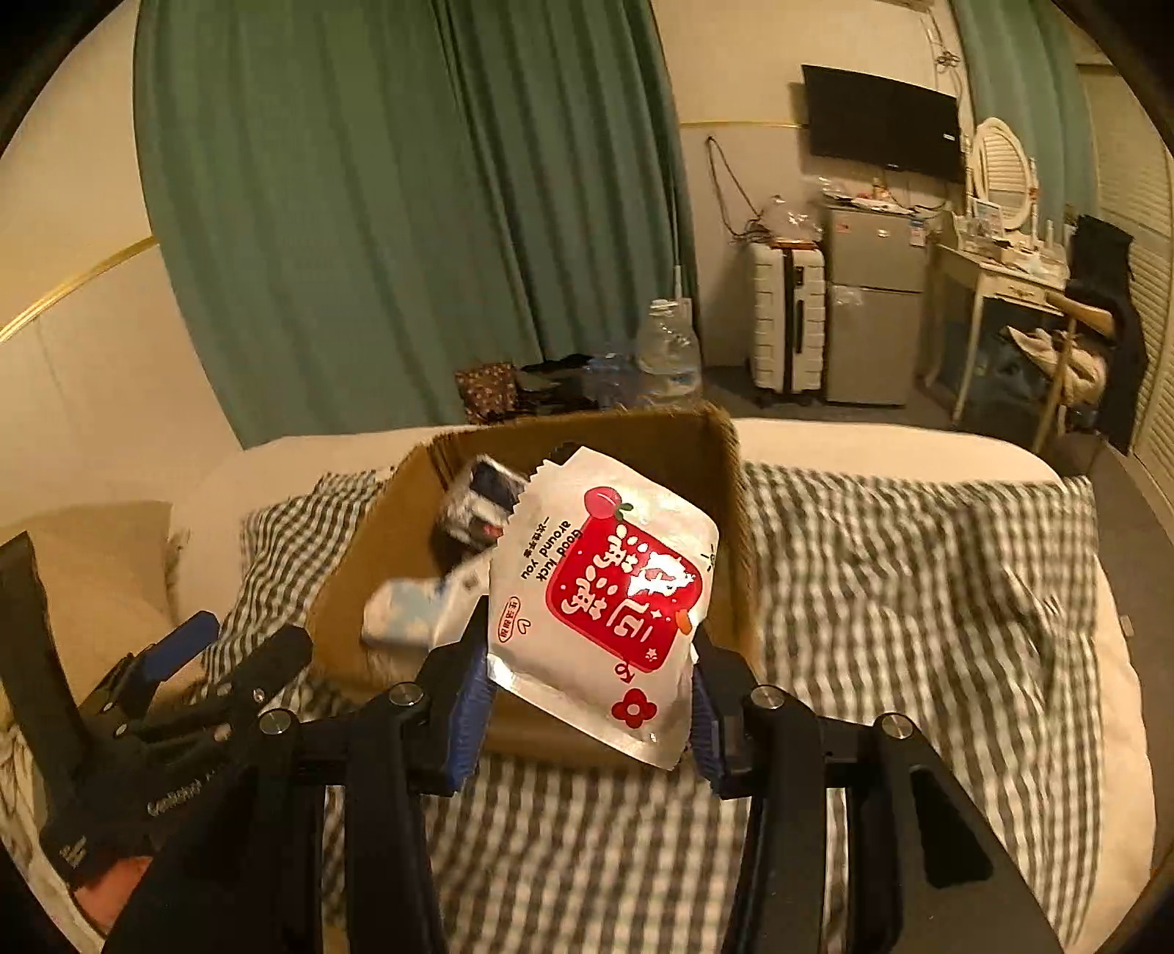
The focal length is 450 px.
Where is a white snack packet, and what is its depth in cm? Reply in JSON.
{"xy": [601, 571], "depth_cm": 10.1}
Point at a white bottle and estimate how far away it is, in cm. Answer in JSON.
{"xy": [666, 343], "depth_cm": 153.2}
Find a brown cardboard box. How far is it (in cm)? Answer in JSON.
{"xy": [687, 452], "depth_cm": 35.3}
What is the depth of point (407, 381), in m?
1.43
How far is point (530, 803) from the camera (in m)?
0.27
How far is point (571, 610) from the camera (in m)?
0.10
